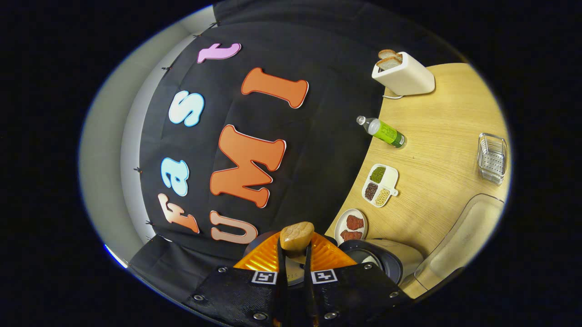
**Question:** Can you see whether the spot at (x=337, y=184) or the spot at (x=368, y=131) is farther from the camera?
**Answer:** The spot at (x=337, y=184).

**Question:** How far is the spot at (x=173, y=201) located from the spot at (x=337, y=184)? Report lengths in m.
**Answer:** Approximately 1.010m.

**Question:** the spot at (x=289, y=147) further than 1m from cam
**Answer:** No.

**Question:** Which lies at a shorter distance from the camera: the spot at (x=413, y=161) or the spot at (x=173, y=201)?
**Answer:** The spot at (x=413, y=161).

